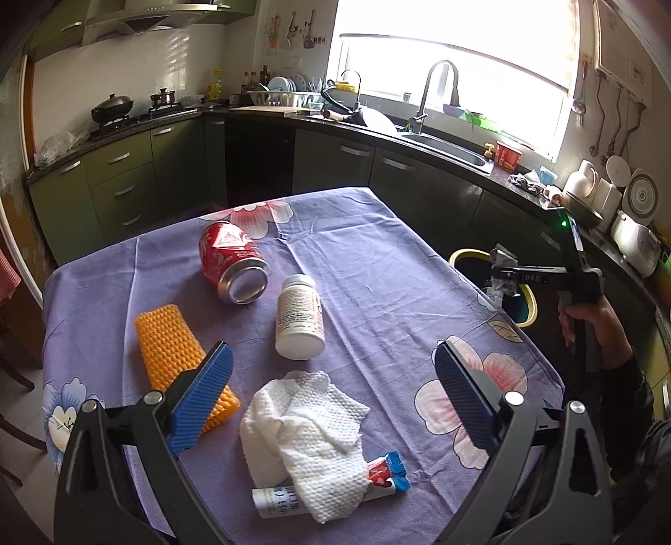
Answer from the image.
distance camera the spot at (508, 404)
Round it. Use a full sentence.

In camera coordinates, the spot at (508, 404) has a depth of 0.06 metres.

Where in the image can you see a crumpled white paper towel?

(306, 428)

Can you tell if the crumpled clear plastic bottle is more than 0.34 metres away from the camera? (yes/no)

I don't see any crumpled clear plastic bottle in this image.

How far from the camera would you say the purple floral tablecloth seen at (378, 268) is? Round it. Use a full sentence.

Along the camera's viewing axis, the purple floral tablecloth seen at (378, 268) is 0.38 metres out.

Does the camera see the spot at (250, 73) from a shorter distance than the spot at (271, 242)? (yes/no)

No

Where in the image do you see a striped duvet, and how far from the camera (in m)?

I can't find the striped duvet in this picture.

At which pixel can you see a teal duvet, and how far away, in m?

I can't answer that: there isn't a teal duvet in the photo.

